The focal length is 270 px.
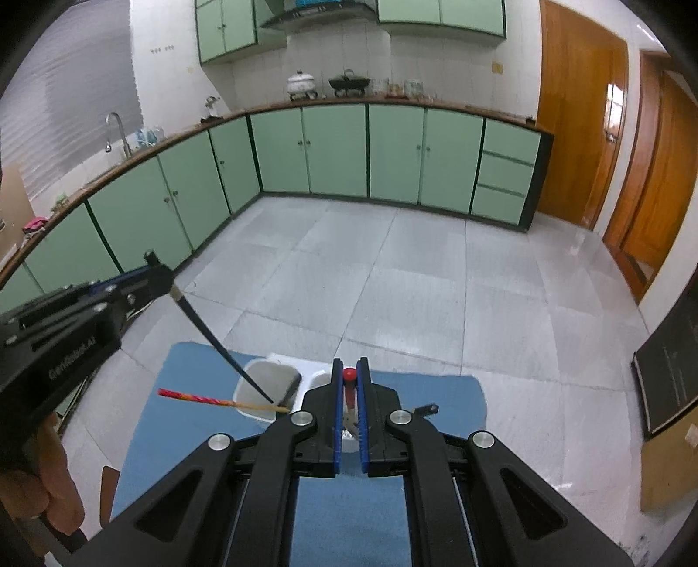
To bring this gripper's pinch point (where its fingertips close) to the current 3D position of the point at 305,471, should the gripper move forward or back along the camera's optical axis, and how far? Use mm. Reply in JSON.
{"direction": "back", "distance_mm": 65}

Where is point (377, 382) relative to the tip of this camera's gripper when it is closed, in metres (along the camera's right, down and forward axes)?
(0.042, 0.097, 0.275)

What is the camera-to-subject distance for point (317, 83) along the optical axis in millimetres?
1723

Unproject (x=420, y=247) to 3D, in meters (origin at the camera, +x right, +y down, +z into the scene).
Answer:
(0.412, -0.292, 1.507)

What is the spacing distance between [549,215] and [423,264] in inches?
63.26

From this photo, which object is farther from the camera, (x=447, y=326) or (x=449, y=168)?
(x=449, y=168)

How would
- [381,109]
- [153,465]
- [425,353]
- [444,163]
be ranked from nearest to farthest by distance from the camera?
[153,465], [425,353], [381,109], [444,163]

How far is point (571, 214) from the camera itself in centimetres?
174.4

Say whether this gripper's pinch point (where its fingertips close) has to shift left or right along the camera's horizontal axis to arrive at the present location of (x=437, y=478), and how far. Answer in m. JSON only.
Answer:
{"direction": "right", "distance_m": 0.020}

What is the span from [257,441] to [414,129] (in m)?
1.762

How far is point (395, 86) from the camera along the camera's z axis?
137.5 cm

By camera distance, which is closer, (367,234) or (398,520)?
(398,520)

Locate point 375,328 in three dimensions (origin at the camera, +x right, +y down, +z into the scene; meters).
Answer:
(0.109, 0.130, 1.119)

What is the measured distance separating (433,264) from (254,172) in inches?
62.42

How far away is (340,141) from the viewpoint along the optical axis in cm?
160.4

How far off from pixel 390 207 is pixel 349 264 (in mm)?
718

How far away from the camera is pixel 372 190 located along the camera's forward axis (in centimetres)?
181.1

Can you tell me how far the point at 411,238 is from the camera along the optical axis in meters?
1.573

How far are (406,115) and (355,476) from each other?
1.740m

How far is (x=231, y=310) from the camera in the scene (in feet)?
4.000

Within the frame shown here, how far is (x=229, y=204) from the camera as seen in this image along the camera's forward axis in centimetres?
175.9

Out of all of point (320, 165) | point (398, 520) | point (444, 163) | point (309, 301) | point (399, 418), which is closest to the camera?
point (399, 418)

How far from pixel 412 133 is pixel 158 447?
1832 millimetres

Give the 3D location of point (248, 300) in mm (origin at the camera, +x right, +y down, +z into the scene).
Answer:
(-497, 17, 1260)

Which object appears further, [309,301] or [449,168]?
[449,168]

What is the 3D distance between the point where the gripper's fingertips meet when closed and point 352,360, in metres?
0.911

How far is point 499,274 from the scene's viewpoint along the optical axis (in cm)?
132.3
